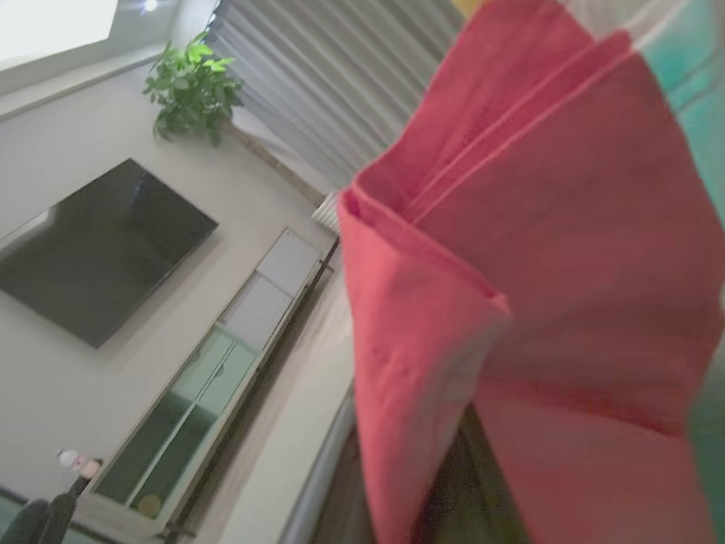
- How far away does the point at (172, 162) sit from the point where this was shot, in meters? Digits only.
= 3.2
- How far away does the point at (80, 154) sit from the point where this was shot, in meters? Digits only.
= 2.8
- How far away does the point at (5, 220) sit from the point where this was shot, in meters? Digits only.
= 2.4
- How far away does the point at (192, 463) sit from the point where this was shot, in meters? Digits only.
= 2.1
